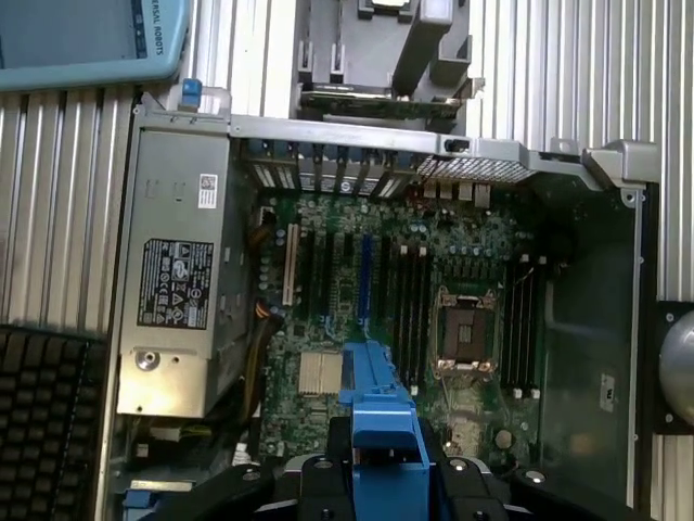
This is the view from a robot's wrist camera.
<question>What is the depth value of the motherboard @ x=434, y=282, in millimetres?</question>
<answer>Estimated at 474mm.</answer>
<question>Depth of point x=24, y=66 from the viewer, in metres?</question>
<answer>Roughly 0.452m from the viewpoint.</answer>
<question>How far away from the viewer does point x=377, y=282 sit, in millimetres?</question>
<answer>469mm from the camera.</answer>
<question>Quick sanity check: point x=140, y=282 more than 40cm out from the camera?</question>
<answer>no</answer>
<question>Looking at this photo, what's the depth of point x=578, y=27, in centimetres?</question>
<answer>It's roughly 52.4cm from the lens.</answer>
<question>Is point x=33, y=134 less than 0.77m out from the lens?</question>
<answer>yes</answer>
